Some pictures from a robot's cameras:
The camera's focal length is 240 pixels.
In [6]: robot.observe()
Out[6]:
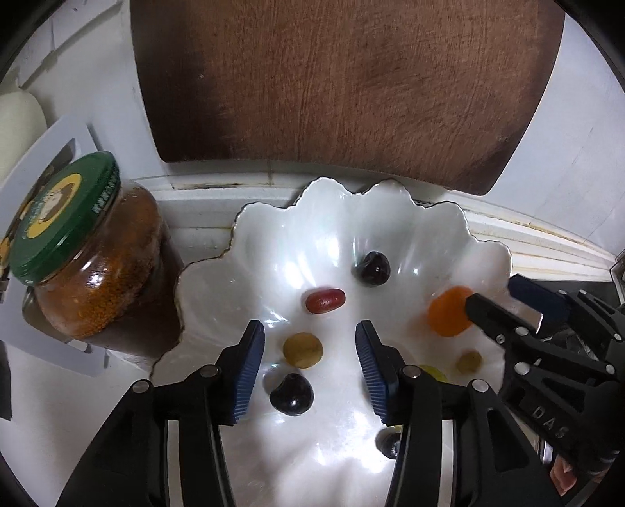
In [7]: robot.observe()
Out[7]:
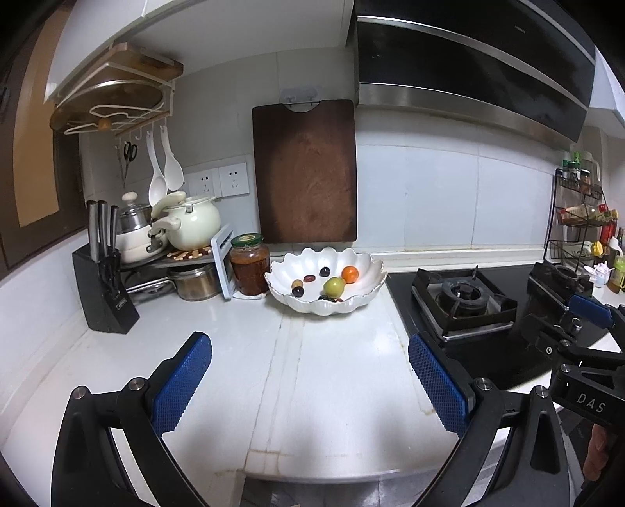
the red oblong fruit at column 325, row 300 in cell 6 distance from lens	18 cm.
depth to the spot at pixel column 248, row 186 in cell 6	21 cm.
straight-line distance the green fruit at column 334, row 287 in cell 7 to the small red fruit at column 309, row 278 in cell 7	11 cm.
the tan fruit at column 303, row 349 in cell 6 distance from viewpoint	15 cm.
